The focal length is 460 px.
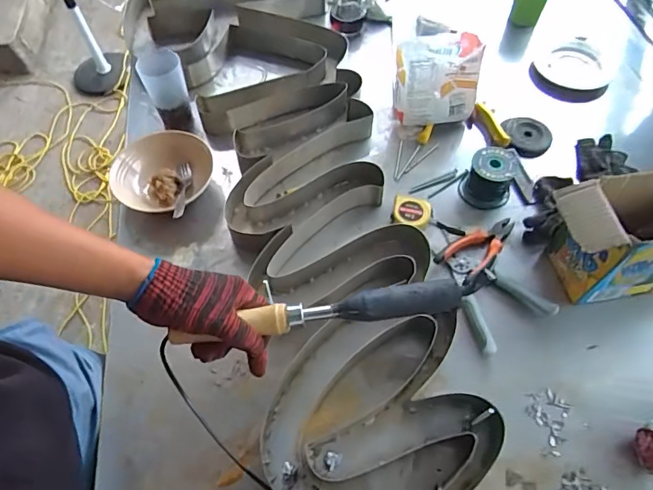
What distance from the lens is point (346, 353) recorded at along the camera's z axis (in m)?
0.644

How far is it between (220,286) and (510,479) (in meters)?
0.418

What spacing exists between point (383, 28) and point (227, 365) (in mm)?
802

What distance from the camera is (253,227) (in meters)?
0.758

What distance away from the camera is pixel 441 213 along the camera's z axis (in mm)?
781

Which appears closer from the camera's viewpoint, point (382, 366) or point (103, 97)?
point (382, 366)

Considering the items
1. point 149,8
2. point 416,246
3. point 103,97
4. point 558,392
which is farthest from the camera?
point 103,97

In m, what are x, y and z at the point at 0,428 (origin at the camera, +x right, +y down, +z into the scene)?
(-0.228, 0.128, 0.325)

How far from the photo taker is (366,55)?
41.18 inches

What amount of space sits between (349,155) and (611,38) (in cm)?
64.8

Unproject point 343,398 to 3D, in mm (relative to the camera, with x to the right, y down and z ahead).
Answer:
(21, 199, 612)

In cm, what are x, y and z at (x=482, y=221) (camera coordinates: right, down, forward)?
(25.4, -3.9, 76.1)

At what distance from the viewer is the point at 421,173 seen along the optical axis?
2.667 ft

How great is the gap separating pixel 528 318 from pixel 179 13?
3.129 feet

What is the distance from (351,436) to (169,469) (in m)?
0.228

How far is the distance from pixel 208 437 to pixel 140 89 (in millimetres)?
656

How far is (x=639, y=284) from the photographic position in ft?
2.154

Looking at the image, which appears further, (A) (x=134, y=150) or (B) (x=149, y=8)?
(B) (x=149, y=8)

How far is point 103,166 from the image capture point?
5.917 feet

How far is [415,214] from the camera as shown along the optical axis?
2.440 ft

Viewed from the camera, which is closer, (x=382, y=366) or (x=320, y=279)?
(x=382, y=366)

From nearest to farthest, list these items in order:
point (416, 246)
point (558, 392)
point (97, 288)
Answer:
point (97, 288) → point (558, 392) → point (416, 246)

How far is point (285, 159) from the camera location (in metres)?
0.796
